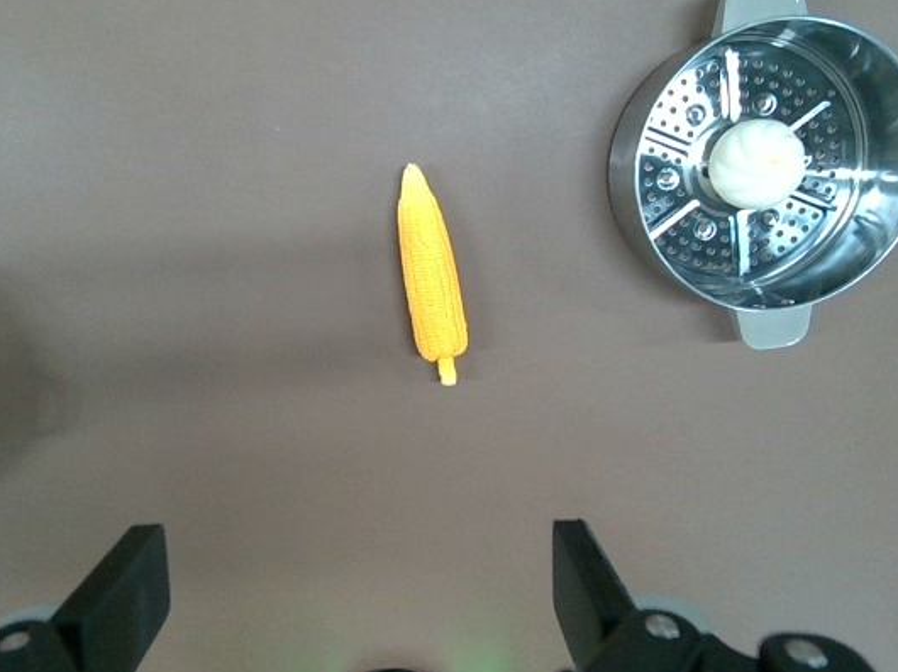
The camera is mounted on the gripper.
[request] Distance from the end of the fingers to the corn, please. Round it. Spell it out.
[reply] Seventeen inches.
